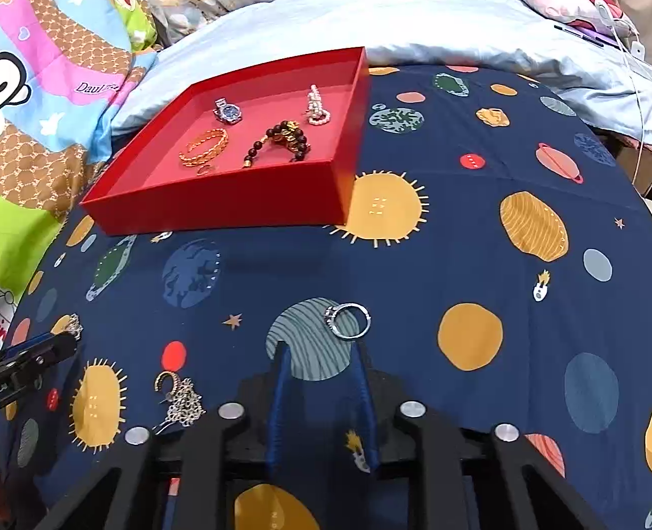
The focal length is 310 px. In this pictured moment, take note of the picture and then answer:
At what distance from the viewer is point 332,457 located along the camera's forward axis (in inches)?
4.71

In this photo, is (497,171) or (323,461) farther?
(497,171)

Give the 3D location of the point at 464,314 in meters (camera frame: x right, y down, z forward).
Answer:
(0.070, 0.025, 0.146)

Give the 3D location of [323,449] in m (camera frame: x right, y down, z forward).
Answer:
(-0.001, 0.082, 0.123)

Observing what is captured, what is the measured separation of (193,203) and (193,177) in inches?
0.96

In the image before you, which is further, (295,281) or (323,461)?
(295,281)

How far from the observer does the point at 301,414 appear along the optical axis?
134mm

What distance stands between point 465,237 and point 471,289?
3.6 cm

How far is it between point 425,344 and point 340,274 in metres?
0.062

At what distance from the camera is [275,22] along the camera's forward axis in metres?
0.587

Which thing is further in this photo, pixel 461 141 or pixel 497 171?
pixel 461 141

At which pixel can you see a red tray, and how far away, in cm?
[217, 211], 20.1 cm

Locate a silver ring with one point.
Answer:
(348,321)

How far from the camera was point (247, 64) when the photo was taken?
1.236ft

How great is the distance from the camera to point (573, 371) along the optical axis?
11.3 centimetres

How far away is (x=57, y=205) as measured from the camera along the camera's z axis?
330 millimetres

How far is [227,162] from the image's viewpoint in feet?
0.908

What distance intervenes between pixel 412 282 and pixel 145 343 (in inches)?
6.69

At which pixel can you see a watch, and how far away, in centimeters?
[228, 112], 32.3 centimeters

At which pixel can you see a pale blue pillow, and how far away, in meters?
(368, 11), 0.508 meters

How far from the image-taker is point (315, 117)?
28.2 centimetres

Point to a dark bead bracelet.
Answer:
(285, 135)
